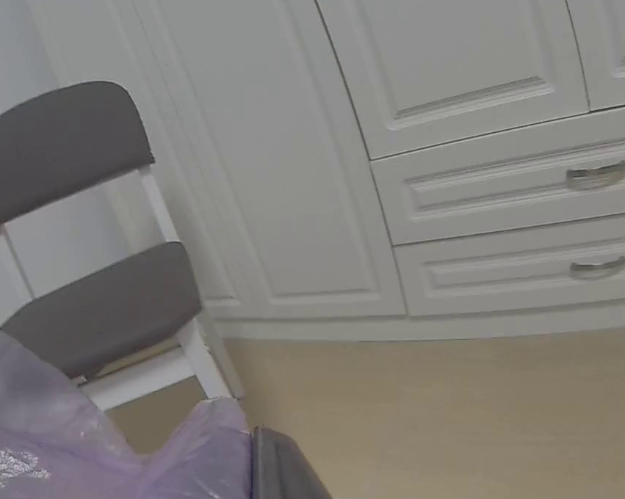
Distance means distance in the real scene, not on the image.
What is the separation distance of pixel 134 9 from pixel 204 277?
725 millimetres

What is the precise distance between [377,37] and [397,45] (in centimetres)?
3.7

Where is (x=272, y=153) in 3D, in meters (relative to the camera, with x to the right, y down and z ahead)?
(-0.081, -0.206, 0.794)

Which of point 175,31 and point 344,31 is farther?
point 175,31

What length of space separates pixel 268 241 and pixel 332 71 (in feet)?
1.370

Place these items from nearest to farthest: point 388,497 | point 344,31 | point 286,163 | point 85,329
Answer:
point 85,329, point 388,497, point 344,31, point 286,163

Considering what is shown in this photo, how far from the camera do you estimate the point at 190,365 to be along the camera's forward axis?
0.427m

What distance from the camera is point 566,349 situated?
0.715 m

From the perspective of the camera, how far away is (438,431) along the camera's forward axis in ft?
2.143

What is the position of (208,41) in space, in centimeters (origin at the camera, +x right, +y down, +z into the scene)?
(-20.7, -43.9, 71.4)

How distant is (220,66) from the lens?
733mm

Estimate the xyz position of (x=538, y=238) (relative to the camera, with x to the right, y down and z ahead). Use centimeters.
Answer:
(42.7, -1.8, 67.7)

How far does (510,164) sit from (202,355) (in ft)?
1.921

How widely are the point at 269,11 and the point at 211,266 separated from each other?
2.151 feet

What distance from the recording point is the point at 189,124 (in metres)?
0.829

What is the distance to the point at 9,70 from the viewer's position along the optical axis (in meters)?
0.807

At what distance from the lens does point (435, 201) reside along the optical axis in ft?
2.354

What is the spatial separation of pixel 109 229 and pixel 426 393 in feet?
3.600

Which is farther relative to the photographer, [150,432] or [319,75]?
[150,432]

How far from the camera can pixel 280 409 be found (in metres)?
0.824

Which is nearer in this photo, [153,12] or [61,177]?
[61,177]

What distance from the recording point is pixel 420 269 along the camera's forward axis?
802 mm

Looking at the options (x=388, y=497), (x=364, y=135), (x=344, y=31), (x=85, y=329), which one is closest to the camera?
(x=85, y=329)
